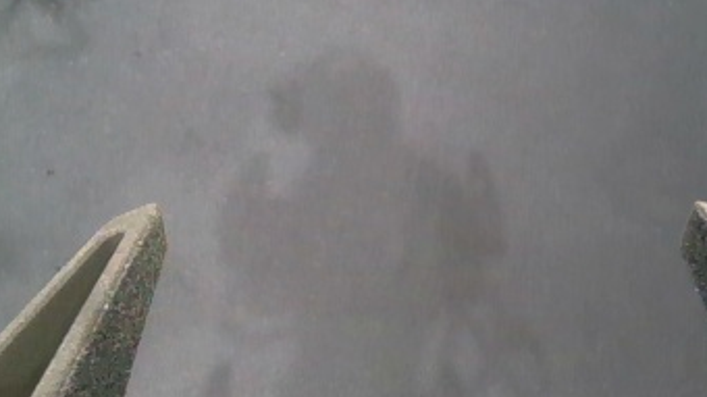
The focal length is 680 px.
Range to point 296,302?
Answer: 30.7 cm
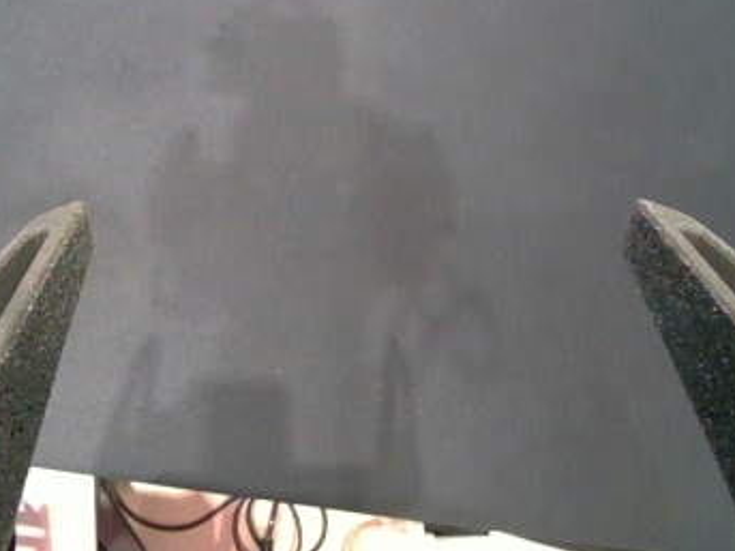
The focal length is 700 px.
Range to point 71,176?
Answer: 28.2 cm
